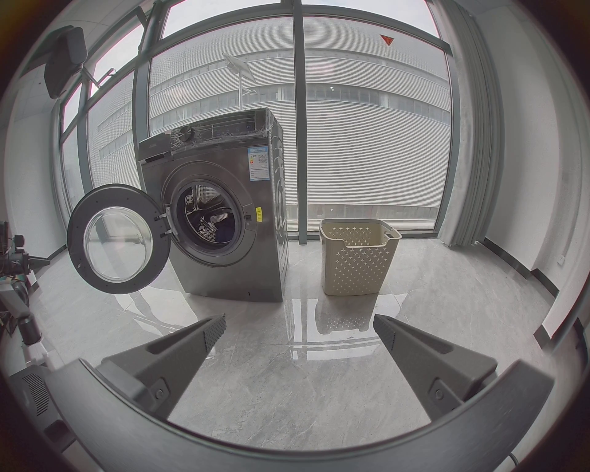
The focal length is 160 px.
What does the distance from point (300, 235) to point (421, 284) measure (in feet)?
3.115

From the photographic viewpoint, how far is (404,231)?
1408 mm

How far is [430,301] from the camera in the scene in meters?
0.693

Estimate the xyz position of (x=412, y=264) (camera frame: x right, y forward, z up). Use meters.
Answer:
(0.869, 1.013, -0.207)

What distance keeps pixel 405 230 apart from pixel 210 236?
1691 millimetres

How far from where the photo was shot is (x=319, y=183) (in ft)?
3.989

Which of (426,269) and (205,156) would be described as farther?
(426,269)

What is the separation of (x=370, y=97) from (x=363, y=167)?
550mm

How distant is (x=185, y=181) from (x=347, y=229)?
82.1cm

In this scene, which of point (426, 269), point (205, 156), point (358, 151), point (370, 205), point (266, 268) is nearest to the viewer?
point (205, 156)

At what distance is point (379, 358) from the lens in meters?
0.490

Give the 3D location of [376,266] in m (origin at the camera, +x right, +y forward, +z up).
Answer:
(0.394, 0.712, -0.148)

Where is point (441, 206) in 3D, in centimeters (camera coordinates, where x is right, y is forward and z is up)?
(149.6, 126.9, 30.6)

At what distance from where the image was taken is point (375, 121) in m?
0.978

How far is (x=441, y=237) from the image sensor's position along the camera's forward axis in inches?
51.12

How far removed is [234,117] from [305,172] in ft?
2.377

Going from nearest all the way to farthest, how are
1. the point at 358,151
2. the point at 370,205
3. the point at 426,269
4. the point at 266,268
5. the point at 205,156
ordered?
the point at 205,156
the point at 266,268
the point at 426,269
the point at 358,151
the point at 370,205

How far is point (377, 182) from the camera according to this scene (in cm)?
120.7

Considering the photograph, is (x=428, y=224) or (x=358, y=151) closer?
(x=358, y=151)

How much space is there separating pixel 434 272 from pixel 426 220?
29.13 inches

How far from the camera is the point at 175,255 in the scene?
2.217 feet

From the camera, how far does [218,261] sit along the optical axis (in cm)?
67.3

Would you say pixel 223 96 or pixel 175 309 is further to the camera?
pixel 223 96
